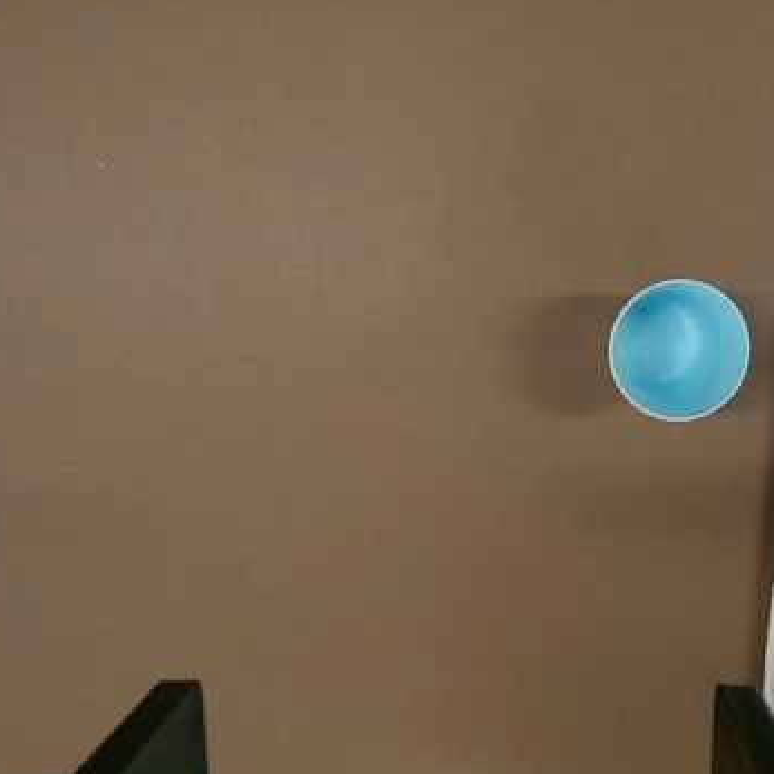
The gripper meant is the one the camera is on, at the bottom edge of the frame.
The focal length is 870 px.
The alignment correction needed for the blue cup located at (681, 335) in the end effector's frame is 11.5 cm to the right and 7.7 cm up.
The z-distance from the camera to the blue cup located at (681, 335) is 54.2 cm.
